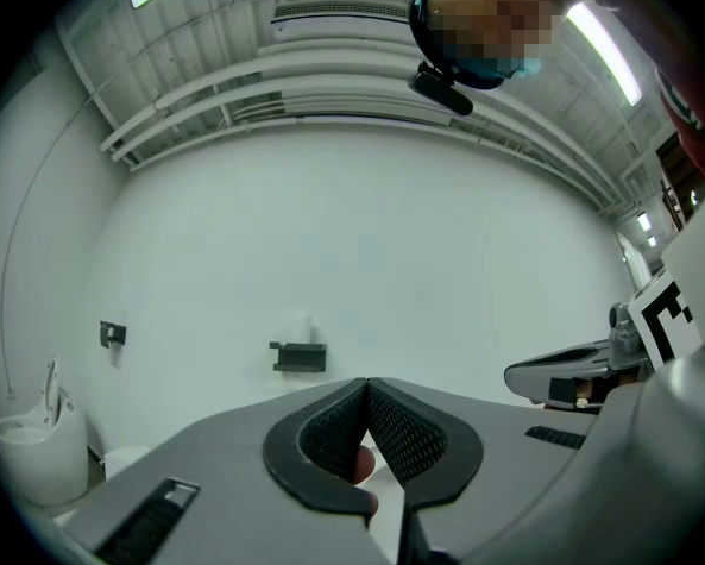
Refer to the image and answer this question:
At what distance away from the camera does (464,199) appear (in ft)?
2.80

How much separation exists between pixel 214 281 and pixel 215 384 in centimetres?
41.3

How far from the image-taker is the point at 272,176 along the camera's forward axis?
870mm

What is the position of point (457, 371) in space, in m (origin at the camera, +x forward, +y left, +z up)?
(0.560, -0.385, -0.331)

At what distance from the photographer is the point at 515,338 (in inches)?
23.58

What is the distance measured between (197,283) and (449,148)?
5.721 feet

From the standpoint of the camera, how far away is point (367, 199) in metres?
0.82

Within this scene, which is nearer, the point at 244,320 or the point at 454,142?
the point at 244,320

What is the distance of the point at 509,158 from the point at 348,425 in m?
2.13

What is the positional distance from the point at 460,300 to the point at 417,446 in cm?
72.6

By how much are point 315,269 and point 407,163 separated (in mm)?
839

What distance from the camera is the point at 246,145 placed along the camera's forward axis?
99.7cm

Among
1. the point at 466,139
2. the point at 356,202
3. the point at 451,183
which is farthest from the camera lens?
the point at 466,139

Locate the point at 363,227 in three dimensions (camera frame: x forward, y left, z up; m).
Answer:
(0.757, -0.045, 0.237)

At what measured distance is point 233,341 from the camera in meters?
0.59

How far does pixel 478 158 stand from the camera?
103.1 centimetres

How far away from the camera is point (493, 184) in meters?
0.93

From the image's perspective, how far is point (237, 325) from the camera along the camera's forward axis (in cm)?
60.7

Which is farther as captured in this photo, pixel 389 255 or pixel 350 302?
pixel 389 255

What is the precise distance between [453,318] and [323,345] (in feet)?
1.62

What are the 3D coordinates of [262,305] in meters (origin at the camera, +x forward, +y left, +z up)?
(0.634, 0.339, -0.083)

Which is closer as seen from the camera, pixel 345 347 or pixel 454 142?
pixel 345 347

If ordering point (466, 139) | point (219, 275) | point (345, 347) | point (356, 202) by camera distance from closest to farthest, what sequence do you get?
point (345, 347)
point (219, 275)
point (356, 202)
point (466, 139)
